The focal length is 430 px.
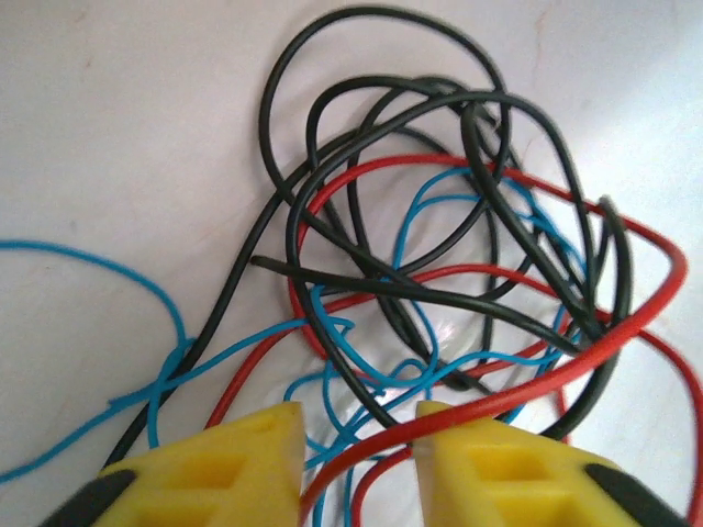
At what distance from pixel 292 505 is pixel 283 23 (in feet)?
0.425

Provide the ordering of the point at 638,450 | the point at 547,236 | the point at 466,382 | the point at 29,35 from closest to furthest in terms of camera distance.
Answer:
the point at 29,35, the point at 466,382, the point at 547,236, the point at 638,450

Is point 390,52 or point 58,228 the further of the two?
point 390,52

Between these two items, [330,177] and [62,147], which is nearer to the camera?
[62,147]

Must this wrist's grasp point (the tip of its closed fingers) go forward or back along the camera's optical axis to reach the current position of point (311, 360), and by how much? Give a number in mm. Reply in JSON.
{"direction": "forward", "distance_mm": 35}

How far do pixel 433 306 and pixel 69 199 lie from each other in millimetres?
111

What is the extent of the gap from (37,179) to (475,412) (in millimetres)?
110

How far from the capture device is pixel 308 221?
12.0 cm

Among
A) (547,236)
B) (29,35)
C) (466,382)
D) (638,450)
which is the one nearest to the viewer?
(29,35)

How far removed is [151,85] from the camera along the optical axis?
11.4 cm

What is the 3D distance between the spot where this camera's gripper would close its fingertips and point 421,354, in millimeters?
42

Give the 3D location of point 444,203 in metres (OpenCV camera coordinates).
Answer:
(0.033, -0.021, 0.153)

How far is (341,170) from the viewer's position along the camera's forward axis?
0.445 ft

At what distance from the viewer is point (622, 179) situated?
19.7cm

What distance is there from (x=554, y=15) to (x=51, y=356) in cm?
21.9

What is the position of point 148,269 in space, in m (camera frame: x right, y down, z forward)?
(-0.053, 0.002, 0.112)

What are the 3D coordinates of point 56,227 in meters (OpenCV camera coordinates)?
(-0.072, -0.009, 0.104)

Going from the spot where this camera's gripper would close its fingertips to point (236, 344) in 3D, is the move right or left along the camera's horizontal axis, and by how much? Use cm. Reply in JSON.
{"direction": "left", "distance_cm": 3.3}

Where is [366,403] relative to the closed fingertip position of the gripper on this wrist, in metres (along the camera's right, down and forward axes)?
(0.002, 0.002, 0.020)

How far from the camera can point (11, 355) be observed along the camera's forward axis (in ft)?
0.323

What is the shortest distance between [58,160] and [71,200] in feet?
0.033

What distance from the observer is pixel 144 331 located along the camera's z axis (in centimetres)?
11.1

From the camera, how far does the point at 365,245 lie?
0.133 meters

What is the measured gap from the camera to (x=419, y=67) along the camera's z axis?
0.498 ft

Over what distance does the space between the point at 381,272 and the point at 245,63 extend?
73mm

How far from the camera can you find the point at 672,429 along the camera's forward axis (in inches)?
7.94

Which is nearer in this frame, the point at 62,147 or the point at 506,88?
the point at 62,147
